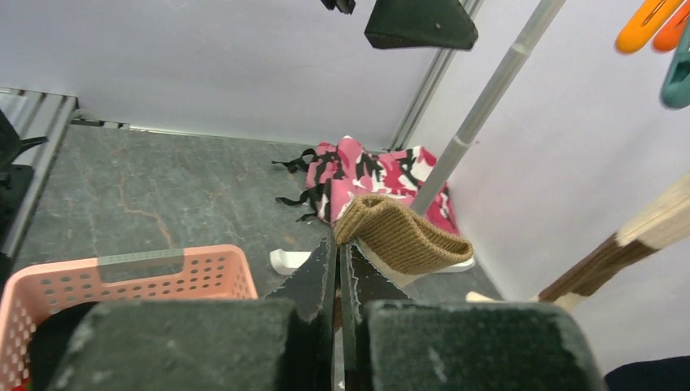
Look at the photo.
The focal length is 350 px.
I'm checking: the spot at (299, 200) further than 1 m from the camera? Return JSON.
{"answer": false}

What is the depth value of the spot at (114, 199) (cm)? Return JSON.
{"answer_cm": 51.0}

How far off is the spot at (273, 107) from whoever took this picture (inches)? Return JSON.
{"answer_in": 31.0}

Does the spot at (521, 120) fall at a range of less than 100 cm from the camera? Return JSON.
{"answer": true}

